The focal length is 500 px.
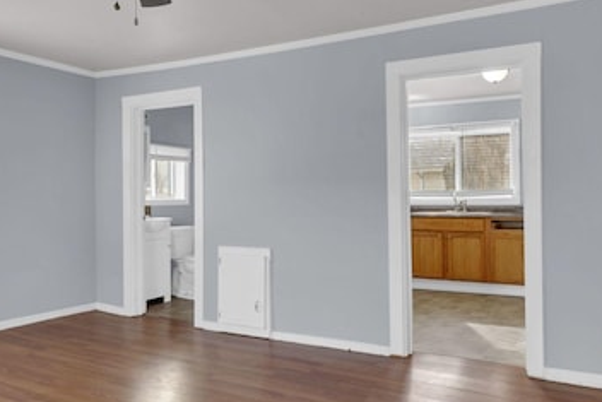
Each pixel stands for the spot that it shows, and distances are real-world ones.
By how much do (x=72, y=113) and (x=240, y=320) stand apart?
8.85ft

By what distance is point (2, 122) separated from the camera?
4.51 meters

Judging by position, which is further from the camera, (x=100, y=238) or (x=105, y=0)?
(x=100, y=238)

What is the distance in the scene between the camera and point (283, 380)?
324cm

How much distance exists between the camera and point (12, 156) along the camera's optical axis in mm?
4598

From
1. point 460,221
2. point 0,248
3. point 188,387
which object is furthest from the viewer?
point 460,221

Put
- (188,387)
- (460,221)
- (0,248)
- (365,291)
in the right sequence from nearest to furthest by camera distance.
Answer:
1. (188,387)
2. (365,291)
3. (0,248)
4. (460,221)

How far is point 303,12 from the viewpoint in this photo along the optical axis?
11.2ft

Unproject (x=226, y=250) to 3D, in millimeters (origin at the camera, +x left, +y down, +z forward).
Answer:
(636, 428, 4383)

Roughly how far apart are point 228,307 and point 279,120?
165cm

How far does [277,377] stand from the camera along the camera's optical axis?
3.30 metres

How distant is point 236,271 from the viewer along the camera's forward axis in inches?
170

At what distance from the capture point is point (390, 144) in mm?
3673

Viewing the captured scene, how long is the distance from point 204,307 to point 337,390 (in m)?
1.86

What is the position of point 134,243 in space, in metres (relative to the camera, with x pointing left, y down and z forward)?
(1.63, 0.42, 5.02)

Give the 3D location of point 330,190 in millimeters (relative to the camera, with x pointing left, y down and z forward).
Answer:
(-243, -83, 3938)

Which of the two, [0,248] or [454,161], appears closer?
[0,248]

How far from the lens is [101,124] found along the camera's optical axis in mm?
5253

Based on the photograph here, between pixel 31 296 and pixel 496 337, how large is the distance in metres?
4.17

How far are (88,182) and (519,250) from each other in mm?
4772

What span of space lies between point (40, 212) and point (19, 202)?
212 mm

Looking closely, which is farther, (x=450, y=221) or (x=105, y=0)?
(x=450, y=221)

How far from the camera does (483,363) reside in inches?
137
